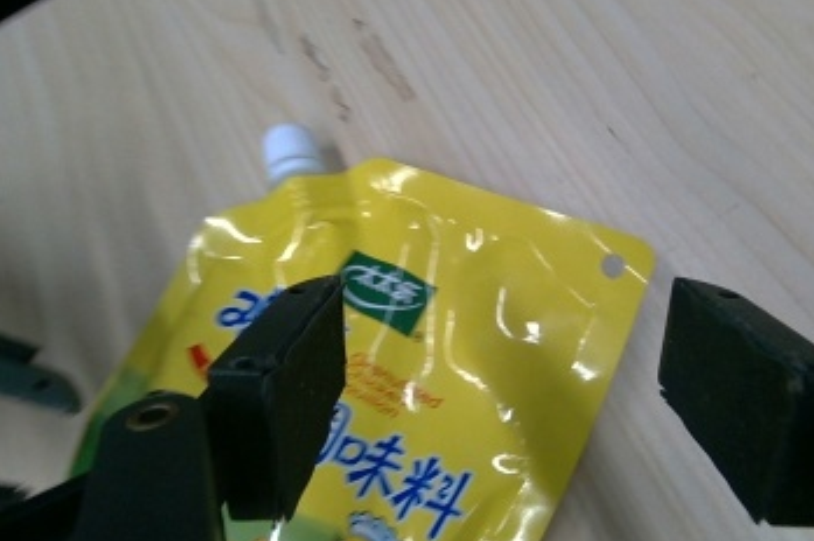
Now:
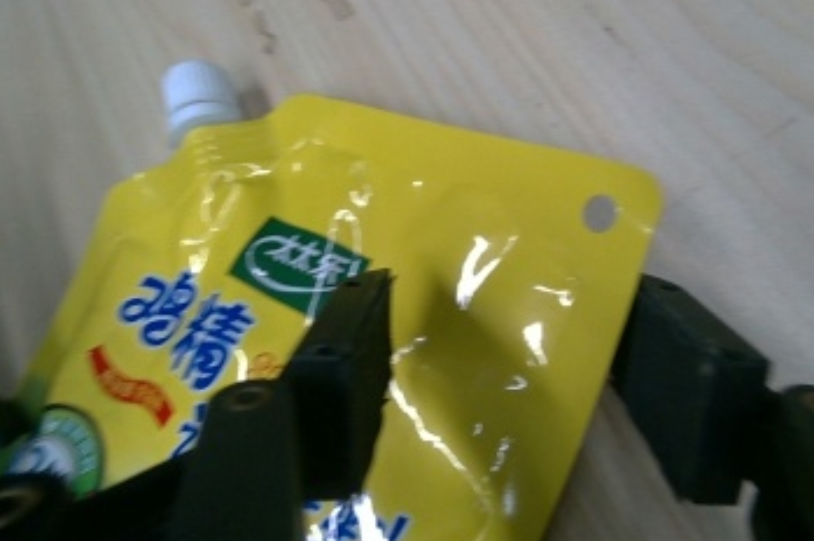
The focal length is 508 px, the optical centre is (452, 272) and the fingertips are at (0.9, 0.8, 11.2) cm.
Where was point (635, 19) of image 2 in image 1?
[629, 125]
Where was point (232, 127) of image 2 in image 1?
[320, 178]
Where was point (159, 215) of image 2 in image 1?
[254, 241]
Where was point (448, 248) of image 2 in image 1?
[499, 283]
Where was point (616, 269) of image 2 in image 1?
[623, 308]
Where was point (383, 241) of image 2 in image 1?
[448, 275]
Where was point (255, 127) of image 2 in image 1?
[338, 179]
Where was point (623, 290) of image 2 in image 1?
[626, 324]
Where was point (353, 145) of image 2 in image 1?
[421, 201]
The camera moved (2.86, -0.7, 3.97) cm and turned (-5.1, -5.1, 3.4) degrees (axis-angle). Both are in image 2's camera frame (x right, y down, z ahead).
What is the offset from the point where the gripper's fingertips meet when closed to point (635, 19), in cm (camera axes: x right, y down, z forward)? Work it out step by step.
Same point in image 1: (629, 125)
Lens distortion: small
With the camera's turn undone = (629, 125) rotated by (5.1, 5.1, -3.4) degrees = (677, 56)
Disparity in x = 677 - 635 = 42 px
Pixels from centre = 677 - 452 = 225 px
Depth = (focal length × move right - pixels from centre × move ahead) / disparity = (508 × 2.86 - 225 × 3.97) / 42 = (1452.88 - 893.25) / 42 = 559.63 / 42 = 13.3 cm
Right of the camera = (x - centre x) × depth / focal length = (635 - 452) × 13.3 / 508 = 4.8 cm
Down from the camera = (y - centre y) × depth / focal length = (19 - 272) × 13.3 / 508 = -6.6 cm
From the fingertips = (right, down, depth) - fingertips = (4.8, -6.6, 13.3) - (0.9, 0.8, 11.2) = (3.9, -7.4, 2.1) cm
Between the fingers? no
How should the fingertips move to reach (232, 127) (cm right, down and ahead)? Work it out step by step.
Same point in image 1: (320, 178)
Lens distortion: small
With the camera's turn undone = (320, 178) rotated by (5.1, 5.1, -3.4) degrees = (359, 139)
Disparity in x = 359 - 232 = 127 px
Pixels from centre = 359 - 452 = -93 px
Depth = (focal length × move right - pixels from centre × move ahead) / disparity = (508 × 2.86 - (-93) × 3.97) / 127 = (1452.88 - (-369.21)) / 127 = 1822.09 / 127 = 14.3 cm
Right of the camera = (x - centre x) × depth / focal length = (232 - 452) × 14.3 / 508 = -6.2 cm
Down from the camera = (y - centre y) × depth / focal length = (127 - 272) × 14.3 / 508 = -4.1 cm
From the fingertips = (right, down, depth) - fingertips = (-6.2, -4.1, 14.3) - (0.9, 0.8, 11.2) = (-7.1, -4.9, 3.1) cm
Between the fingers? no
